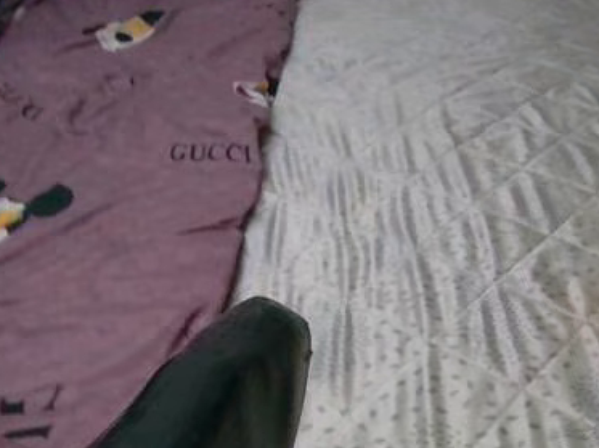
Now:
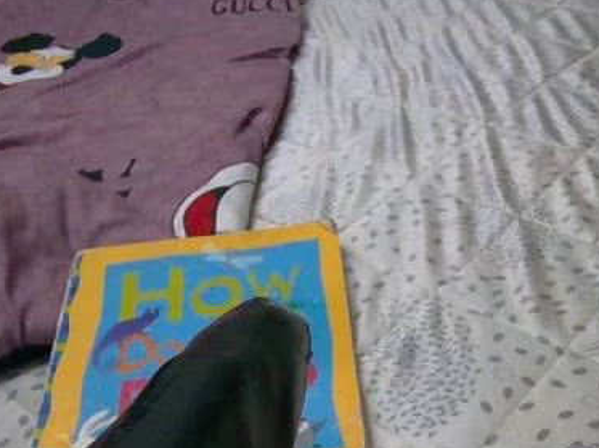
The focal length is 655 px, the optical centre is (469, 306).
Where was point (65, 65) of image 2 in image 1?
[10, 227]
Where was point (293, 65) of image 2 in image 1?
[244, 233]
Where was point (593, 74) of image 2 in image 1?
[546, 272]
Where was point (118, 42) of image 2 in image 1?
[68, 197]
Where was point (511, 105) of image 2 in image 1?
[458, 312]
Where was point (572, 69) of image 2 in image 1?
[525, 264]
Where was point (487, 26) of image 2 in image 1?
[446, 192]
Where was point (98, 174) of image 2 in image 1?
[20, 406]
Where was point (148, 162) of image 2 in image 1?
[74, 392]
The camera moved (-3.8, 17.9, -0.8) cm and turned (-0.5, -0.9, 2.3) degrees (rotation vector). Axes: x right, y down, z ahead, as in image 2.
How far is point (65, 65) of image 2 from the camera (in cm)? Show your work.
In image 1: (10, 227)
Lens distortion: small
Corrected for the turn = (10, 227) rotated by (0.5, 0.9, -2.3) degrees = (22, 240)
Disparity in y = 240 − 65 = 175 px
Pixels from centre = 240 − 306 = -66 px
Depth = (focal length × move down − pixels from centre × move ahead) / disparity = (655 × 17.9 − (-66) × (-0.8)) / 175 = (11724.5 − 52.8) / 175 = 11671.7 / 175 = 66.7 cm
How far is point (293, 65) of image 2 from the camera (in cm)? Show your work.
In image 1: (244, 233)
Lens distortion: small
Corrected for the turn = (244, 233) rotated by (0.5, 0.9, -2.3) degrees = (252, 236)
Disparity in y = 236 − 65 = 171 px
Pixels from centre = 236 − 306 = -70 px
Depth = (focal length × move down − pixels from centre × move ahead) / disparity = (655 × 17.9 − (-70) × (-0.8)) / 171 = (11724.5 − 56) / 171 = 11668.5 / 171 = 68.2 cm
